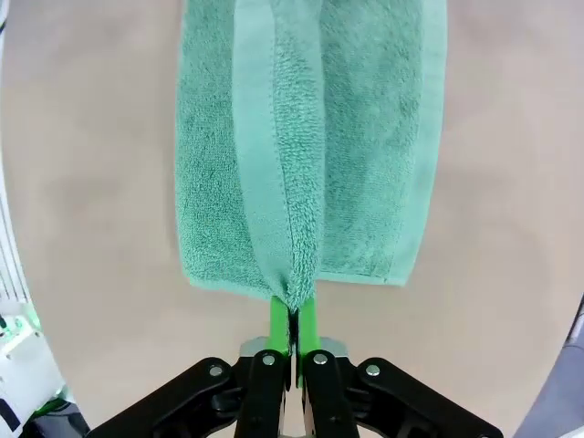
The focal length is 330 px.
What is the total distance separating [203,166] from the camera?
194 millimetres

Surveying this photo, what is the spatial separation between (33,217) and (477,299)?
0.402m

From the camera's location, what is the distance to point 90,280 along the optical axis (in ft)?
0.830

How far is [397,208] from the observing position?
0.221 metres

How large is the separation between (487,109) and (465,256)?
11.4cm

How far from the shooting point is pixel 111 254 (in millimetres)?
244

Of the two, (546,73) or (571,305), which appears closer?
(546,73)

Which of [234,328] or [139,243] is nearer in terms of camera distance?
[139,243]

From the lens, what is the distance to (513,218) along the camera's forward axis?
22.3 cm

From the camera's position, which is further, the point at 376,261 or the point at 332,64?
the point at 376,261

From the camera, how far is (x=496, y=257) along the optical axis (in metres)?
0.234

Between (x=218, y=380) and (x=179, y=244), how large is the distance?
158 millimetres

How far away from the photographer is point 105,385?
0.970 ft

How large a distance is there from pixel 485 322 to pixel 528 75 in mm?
213

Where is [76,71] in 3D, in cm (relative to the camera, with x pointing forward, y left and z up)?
(19.8, 17.0, 12.1)

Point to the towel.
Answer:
(310, 136)

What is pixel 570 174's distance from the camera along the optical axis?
0.209 meters

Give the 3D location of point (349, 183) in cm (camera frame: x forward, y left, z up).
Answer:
(20.1, -3.4, 2.6)
